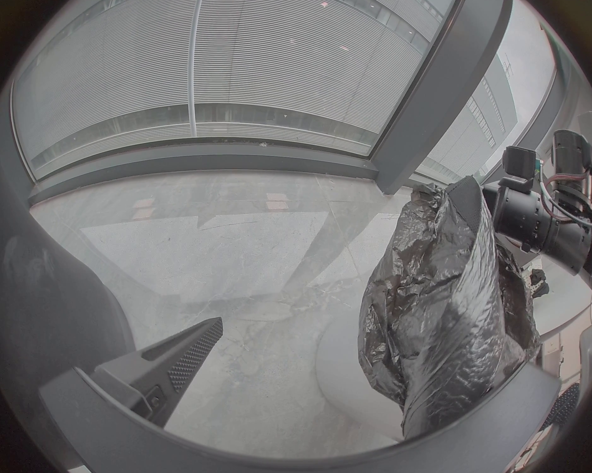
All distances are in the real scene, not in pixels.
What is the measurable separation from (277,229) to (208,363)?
0.852 feet

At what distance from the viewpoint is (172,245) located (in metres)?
0.25

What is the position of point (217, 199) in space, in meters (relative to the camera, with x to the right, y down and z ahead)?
(-0.170, -0.082, 0.330)

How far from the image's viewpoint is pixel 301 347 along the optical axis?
0.22 m

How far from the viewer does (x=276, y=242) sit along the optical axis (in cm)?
30.8

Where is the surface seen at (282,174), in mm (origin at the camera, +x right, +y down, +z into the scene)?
(-35, -162, 408)

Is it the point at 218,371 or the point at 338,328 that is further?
the point at 338,328

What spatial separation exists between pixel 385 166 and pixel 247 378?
61.8cm

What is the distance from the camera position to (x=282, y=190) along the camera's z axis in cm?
37.6

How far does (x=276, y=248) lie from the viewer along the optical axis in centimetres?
30.2

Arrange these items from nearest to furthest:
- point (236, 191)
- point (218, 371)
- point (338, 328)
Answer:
1. point (218, 371)
2. point (338, 328)
3. point (236, 191)

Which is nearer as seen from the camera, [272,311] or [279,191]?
[272,311]

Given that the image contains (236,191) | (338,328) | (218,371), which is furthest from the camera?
(236,191)

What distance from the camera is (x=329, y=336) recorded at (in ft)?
0.78

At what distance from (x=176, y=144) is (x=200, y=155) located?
3.93 inches

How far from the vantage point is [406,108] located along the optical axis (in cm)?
34.1

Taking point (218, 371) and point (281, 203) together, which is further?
point (281, 203)

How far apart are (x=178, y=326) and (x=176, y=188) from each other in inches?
11.52

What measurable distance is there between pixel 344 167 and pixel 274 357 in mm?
479

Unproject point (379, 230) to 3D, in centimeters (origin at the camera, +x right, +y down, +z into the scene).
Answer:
(21.3, -1.5, 38.7)

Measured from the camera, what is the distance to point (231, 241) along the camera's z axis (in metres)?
0.29

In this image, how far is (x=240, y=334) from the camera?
21.3 centimetres

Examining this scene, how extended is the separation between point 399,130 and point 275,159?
0.38 metres
